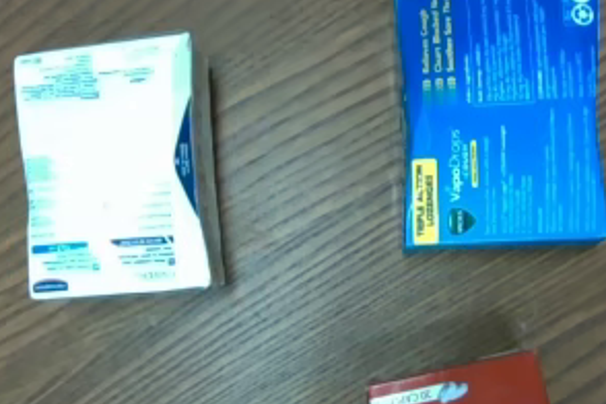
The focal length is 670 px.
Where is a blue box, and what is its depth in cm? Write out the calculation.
Location: (497, 34)
Endpoints: (405, 113), (595, 105)
Size in pixels = sqrt((595 - 405)^2 + (113 - 105)^2) = 190 px
True size ≈ 7.5 cm
Distance = focal length * true size / size in pixels = 670 * 7.5 / 190 = 26.4 cm
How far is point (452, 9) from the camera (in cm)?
27.8
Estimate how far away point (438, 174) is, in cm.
27.4
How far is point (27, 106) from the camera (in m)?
0.292
